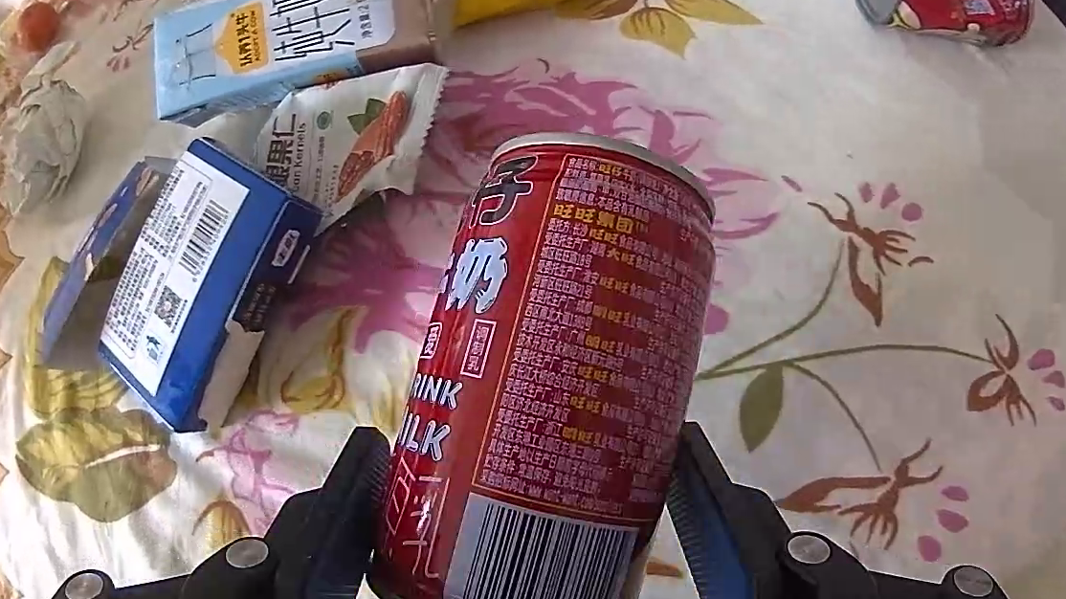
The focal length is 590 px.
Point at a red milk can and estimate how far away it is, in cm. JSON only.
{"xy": [558, 371], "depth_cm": 8.7}
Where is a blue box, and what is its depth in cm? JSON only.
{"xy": [194, 285], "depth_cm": 17.3}
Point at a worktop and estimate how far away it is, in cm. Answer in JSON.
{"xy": [907, 209], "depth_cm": 18.0}
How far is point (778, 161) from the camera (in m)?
0.19
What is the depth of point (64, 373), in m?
0.21
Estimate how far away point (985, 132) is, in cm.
18.8
